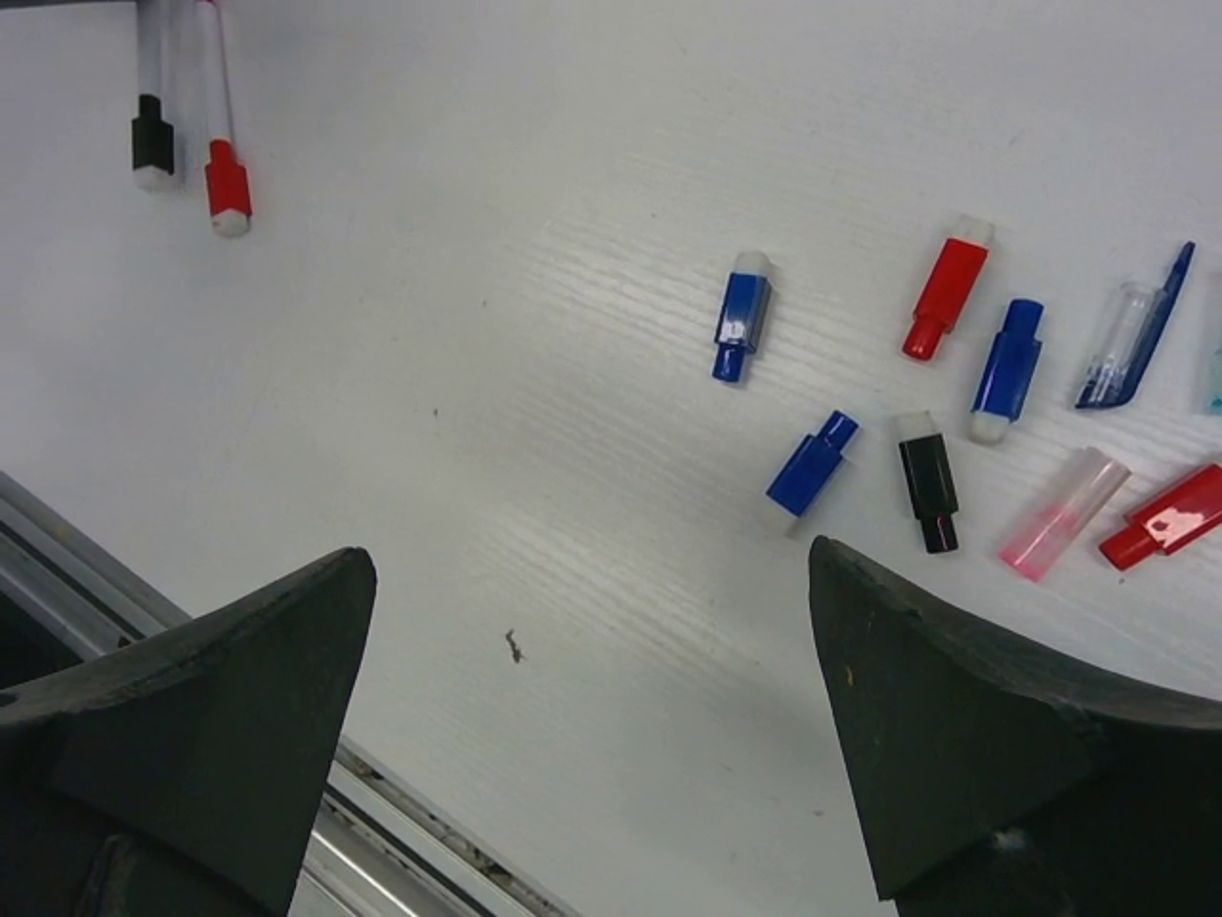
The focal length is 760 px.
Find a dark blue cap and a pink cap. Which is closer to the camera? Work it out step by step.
Dark blue cap: pixel (816, 459), depth ≈ 22.4 cm
Pink cap: pixel (1093, 476), depth ≈ 19.9 cm
Compare the depths: 19.9 < 22.4
Closer: pink cap
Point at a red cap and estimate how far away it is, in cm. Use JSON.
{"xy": [1131, 545], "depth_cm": 19.4}
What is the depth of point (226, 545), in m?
0.324
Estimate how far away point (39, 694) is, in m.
0.078
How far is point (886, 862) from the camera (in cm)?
10.6
